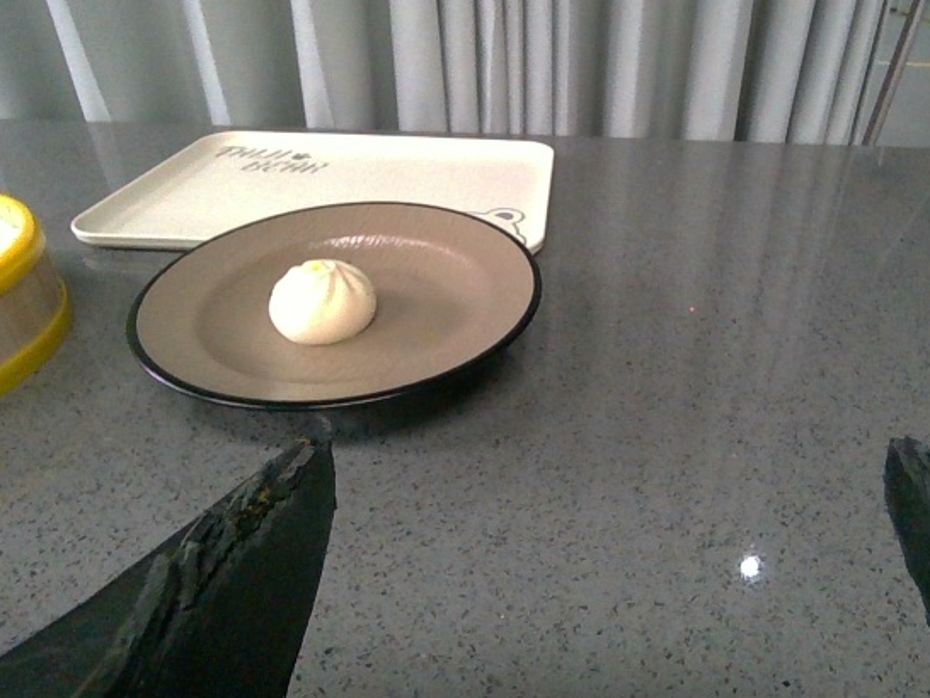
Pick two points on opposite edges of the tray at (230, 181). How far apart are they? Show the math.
Actual span ≈ 38.5 cm
Edges: (120, 190), (549, 192)
Span in pixels = √((549 - 120)² + (192 - 190)²) = 429 px
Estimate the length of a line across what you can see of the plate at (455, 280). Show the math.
Actual span ≈ 21.8 cm
Edges: (129, 328), (538, 283)
Span in pixels = √((538 - 129)² + (328 - 283)²) = 411 px
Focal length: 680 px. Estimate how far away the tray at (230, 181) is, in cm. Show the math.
Distance = focal length · actual span / span in pixels = 680 · 38.5 / 429 = 61.0 cm
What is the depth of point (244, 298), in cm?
41.1
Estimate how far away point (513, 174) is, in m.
0.68
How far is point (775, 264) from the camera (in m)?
0.53
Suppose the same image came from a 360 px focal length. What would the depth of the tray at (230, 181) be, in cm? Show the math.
Distance = focal length · actual span / span in pixels = 360 · 38.5 / 429 = 32.3 cm
